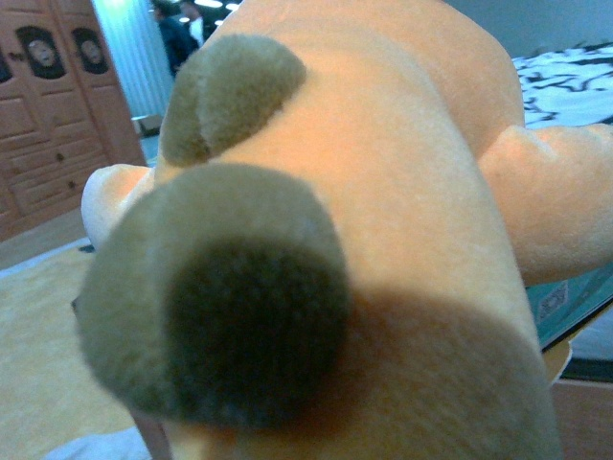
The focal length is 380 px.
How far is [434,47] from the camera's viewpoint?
0.11 meters

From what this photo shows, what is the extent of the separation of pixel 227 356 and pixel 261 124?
1.49 inches

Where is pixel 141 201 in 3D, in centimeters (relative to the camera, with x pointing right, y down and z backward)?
(-2.5, -0.5, -5.9)

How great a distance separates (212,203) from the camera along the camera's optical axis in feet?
0.18

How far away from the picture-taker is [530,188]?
99 millimetres

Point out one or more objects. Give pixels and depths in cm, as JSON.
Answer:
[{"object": "plush toy", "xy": [383, 220], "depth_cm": 5.9}]

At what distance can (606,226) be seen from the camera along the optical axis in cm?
9.8

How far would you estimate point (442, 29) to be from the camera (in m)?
0.11

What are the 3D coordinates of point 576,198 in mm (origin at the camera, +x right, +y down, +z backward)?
(69, -9, -97)

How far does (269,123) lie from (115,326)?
41 millimetres

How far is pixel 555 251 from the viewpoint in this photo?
0.331 feet

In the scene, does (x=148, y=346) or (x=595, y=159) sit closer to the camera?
(x=148, y=346)

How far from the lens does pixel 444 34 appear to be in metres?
0.11

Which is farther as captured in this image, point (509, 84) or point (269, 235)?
point (509, 84)

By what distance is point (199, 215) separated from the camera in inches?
2.09
